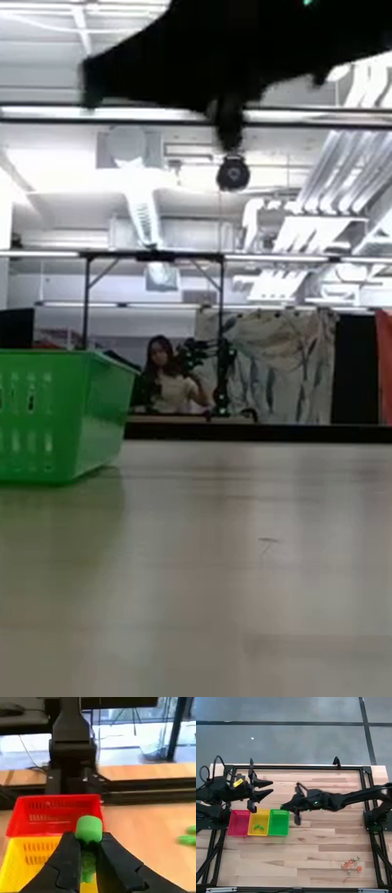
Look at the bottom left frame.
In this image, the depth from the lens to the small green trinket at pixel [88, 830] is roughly 9.9 centimetres.
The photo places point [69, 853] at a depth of 8.3 centimetres.
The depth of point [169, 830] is 46.4 centimetres.
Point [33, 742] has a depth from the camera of 281.6 centimetres.
